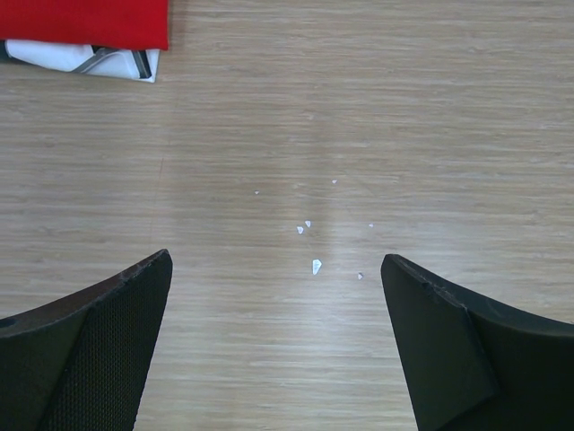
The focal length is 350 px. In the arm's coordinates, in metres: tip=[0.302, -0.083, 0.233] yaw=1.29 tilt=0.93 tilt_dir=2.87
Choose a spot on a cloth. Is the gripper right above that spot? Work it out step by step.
Cloth: at (66, 57)
Where the gripper would land: (285, 246)
Offset right in the picture ≈ -0.215 m
Offset up in the picture ≈ 0.188 m
Picture right, in the arm's axes = (cos(yaw), sin(yaw)) = (cos(1.29), sin(1.29)) = (0.277, 0.961)
Picture up, in the arm's axes = (-sin(yaw), cos(yaw)) = (-0.961, 0.277)
Move = offset right * picture right + offset up * picture up = -0.215 * (0.277, 0.961) + 0.188 * (-0.961, 0.277) = (-0.240, -0.155) m
New position = tip + move = (0.302, -0.083) + (-0.240, -0.155) = (0.062, -0.238) m
Length of the move = sqrt((-0.240)^2 + (-0.155)^2) = 0.286 m
Lined up (within 0.02 m)? 0.286 >= 0.02, so no
